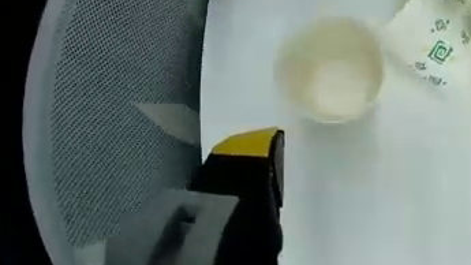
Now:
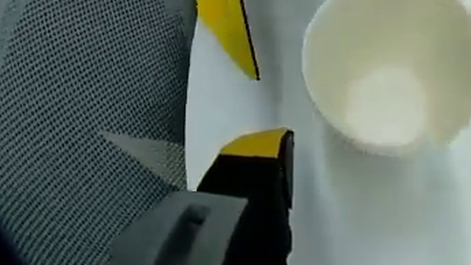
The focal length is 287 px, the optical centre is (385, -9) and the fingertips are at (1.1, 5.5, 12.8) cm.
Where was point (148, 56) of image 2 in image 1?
[168, 41]
